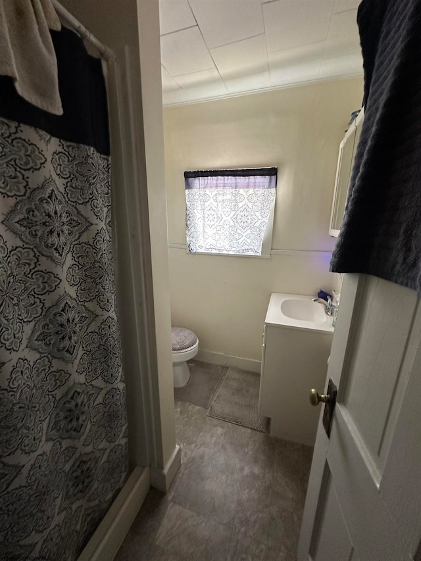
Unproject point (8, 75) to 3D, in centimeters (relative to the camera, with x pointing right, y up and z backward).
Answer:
(-47, 48, -51)

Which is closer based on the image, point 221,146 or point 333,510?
point 333,510

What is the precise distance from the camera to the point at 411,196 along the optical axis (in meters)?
0.39

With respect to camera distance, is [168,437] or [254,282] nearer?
[168,437]

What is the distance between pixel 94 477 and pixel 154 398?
349 mm

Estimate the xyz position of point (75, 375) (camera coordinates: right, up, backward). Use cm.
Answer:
(-47, -33, -76)

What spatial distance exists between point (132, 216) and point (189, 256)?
4.21 ft

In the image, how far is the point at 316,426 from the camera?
144 cm

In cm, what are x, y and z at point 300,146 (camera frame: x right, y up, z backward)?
(69, 102, -165)

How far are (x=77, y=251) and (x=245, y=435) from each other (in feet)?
5.18

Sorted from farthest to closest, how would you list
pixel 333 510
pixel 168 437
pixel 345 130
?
pixel 345 130, pixel 168 437, pixel 333 510

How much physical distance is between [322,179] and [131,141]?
1.45 m

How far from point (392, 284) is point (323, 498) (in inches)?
29.6

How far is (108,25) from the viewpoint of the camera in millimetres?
753

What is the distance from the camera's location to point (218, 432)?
1.54 m

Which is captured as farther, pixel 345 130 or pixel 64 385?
pixel 345 130

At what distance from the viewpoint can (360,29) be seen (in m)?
0.56

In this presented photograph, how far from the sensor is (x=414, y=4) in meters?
0.38

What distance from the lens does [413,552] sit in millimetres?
323

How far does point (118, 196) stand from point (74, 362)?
0.64 m

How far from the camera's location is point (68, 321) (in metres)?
0.72

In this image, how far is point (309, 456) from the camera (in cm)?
140

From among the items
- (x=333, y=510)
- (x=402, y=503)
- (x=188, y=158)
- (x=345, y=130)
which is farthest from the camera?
(x=188, y=158)
